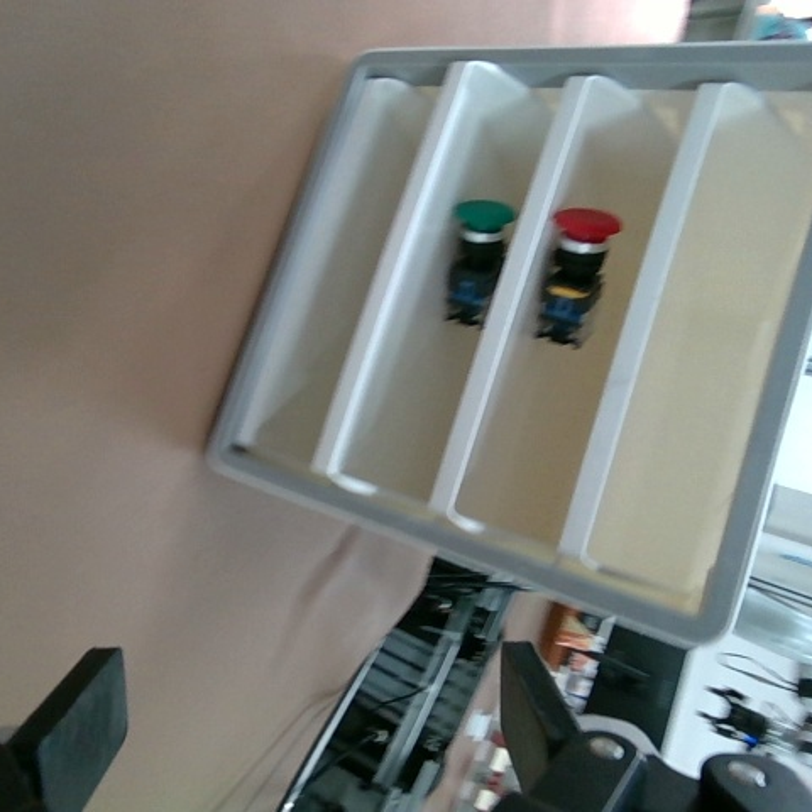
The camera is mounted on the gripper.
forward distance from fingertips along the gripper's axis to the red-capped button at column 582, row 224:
21.7 cm
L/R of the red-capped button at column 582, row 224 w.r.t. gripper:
Right
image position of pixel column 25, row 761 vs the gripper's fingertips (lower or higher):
Lower
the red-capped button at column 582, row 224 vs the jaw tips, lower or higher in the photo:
Higher
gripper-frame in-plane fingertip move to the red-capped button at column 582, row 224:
Right by 13.7 cm, up by 15.0 cm
